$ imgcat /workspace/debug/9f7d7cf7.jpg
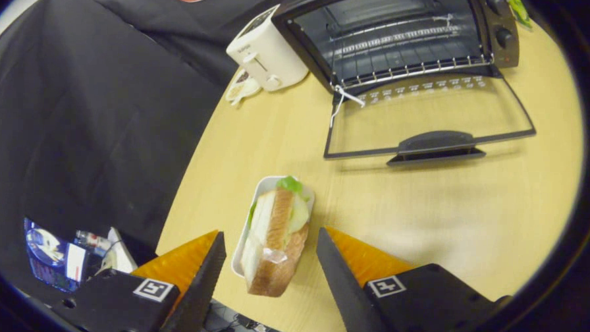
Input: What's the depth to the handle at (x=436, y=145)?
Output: 7.8 in
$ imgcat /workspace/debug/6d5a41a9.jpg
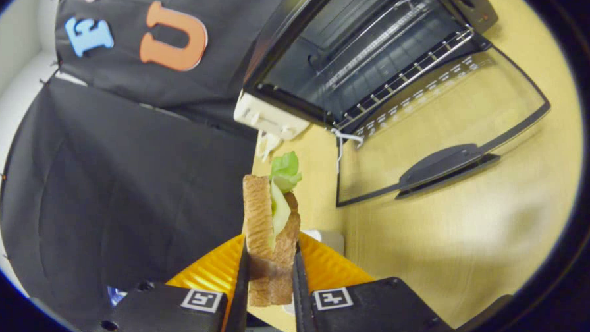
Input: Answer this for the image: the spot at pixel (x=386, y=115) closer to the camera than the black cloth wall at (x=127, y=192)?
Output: yes
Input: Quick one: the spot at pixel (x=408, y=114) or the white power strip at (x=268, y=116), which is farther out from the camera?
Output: the white power strip at (x=268, y=116)
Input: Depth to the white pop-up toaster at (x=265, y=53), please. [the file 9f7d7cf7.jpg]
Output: 12.8 in
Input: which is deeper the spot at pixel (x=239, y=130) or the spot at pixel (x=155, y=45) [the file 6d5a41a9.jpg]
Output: the spot at pixel (x=239, y=130)
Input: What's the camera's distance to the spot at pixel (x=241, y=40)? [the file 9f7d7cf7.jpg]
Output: 12.7 in
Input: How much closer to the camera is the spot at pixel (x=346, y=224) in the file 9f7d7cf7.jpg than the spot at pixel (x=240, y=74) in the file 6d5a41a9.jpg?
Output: 15.8 in
